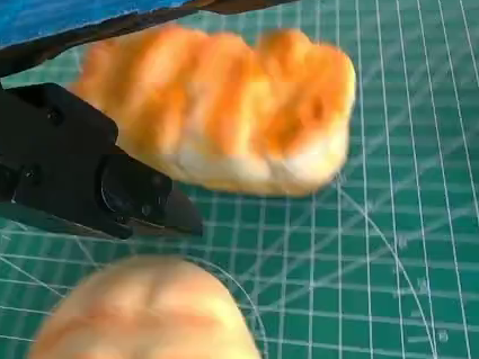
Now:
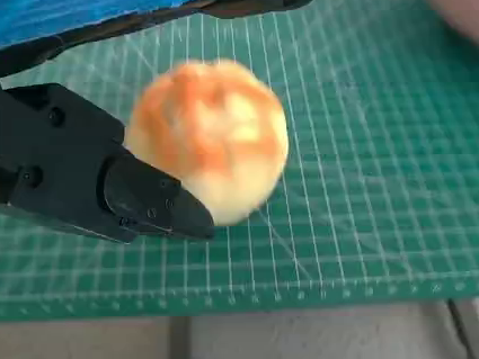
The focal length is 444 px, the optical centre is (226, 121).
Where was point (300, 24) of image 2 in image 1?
[365, 133]
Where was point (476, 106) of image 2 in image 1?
out of view
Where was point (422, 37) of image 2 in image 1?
out of view
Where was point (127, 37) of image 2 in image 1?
hidden
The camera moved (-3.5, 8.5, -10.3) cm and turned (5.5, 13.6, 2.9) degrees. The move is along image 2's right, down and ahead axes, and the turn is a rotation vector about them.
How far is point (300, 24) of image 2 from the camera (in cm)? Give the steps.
Same point in image 1: (365, 133)
Lens distortion: small
Corrected for the turn = (365, 133) rotated by (-5.5, -13.6, -2.9) degrees = (257, 170)
Shift in y = 170 - 24 = 146 px
Pixels from centre = 170 - 121 = 49 px
Depth = (focal length * move down - pixels from centre * move ahead) / shift = (444 * 8.5 - 49 * (-10.3)) / 146 = (3774 - (-504.7)) / 146 = 4278.7 / 146 = 29.3 cm
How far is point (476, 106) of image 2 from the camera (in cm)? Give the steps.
Same point in image 1: out of view, so can't triangulate
Depth by eye: about 24.8 cm
